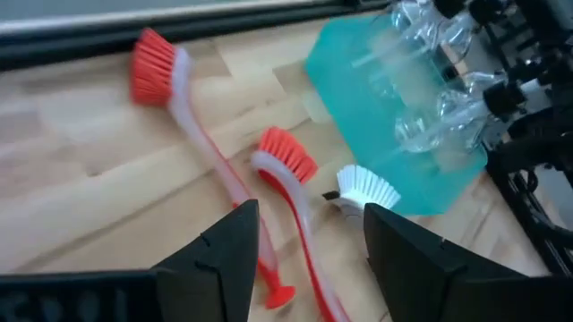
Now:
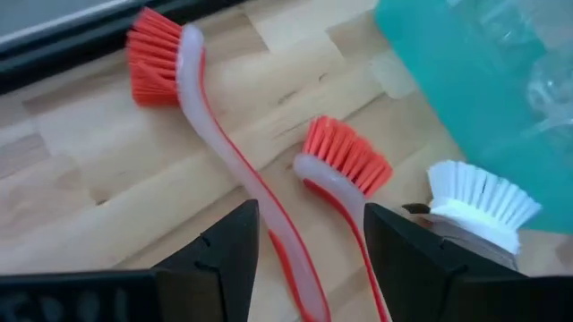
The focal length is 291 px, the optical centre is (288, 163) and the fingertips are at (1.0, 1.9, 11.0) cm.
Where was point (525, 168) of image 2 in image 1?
[393, 173]
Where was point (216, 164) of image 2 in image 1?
[193, 153]
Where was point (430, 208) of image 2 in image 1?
[340, 195]
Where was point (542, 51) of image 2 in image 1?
[402, 105]
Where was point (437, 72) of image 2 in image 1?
[344, 109]
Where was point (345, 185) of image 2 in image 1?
[289, 175]
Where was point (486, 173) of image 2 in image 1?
[372, 174]
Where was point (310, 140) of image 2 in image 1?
[264, 142]
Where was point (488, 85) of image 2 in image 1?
[373, 121]
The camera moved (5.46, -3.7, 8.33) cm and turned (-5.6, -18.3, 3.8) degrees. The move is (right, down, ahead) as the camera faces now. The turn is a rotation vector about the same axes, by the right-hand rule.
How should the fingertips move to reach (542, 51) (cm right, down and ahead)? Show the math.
In image 1: (402, 105)
Lens distortion: small, but the shift is too small to rely on once the turn is undone
Estimated depth: about 18.8 cm
Right of the camera: about 16.6 cm
Down from the camera: about -7.4 cm
Offset = (right, down, depth) - fingertips = (16.6, -7.4, 18.8) - (1.0, 1.9, 11.0) = (15.6, -9.3, 7.8) cm
If I closed now, would that point be between the fingertips? no
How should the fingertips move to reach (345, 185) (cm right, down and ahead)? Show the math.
In image 1: (289, 175)
Lens distortion: small
Without the rotation = (289, 175) rotated by (5.6, 18.3, -3.8) degrees = (385, 143)
Disparity in y = 143 - 185 = -42 px
Pixels from centre = 143 - 163 = -20 px
Depth = (focal length * move down - pixels from centre * move ahead) / disparity = (291 * (-3.7) - (-20) * 8.33) / (-42) = (-1076.7 - (-166.6)) / (-42) = -910.1 / (-42) = 21.7 cm
Right of the camera = (x - centre x) * depth / focal length = (345 - 288) * 21.7 / 291 = 4.3 cm
Down from the camera = (y - centre y) * depth / focal length = (185 - 163) * 21.7 / 291 = 1.6 cm
Offset = (right, down, depth) - fingertips = (4.3, 1.6, 21.7) - (1.0, 1.9, 11.0) = (3.3, -0.3, 10.7) cm
If I closed now, would that point be between the fingertips? no
